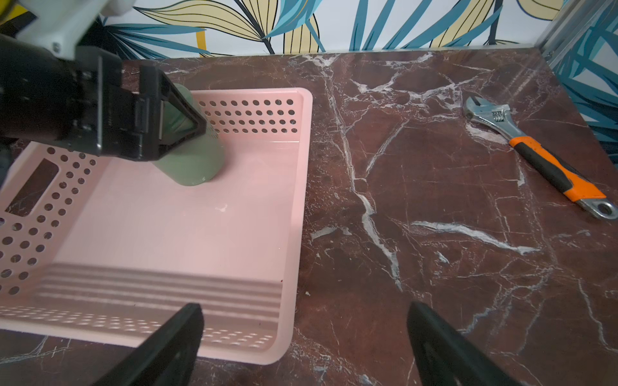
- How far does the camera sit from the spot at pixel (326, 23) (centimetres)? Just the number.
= 42.3
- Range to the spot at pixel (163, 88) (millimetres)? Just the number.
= 178
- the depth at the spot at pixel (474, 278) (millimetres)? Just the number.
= 230
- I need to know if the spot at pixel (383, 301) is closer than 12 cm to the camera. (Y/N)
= N
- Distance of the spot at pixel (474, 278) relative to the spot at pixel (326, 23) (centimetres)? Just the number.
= 45.6
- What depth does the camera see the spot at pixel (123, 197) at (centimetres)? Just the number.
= 31.3
